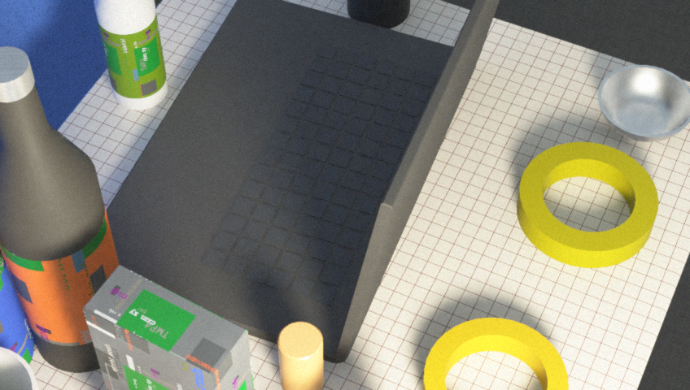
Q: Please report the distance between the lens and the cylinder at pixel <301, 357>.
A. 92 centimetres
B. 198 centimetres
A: A. 92 centimetres
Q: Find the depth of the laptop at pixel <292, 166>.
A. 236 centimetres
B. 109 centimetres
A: B. 109 centimetres
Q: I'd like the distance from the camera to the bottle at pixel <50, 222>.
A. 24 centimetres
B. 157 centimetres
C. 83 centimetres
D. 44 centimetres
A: C. 83 centimetres
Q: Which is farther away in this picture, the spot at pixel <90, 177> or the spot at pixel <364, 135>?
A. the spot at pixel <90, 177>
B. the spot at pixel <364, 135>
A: B. the spot at pixel <364, 135>
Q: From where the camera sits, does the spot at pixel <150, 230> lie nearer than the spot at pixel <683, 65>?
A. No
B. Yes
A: B. Yes
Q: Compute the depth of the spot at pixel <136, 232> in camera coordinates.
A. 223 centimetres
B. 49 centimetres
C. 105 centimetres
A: C. 105 centimetres
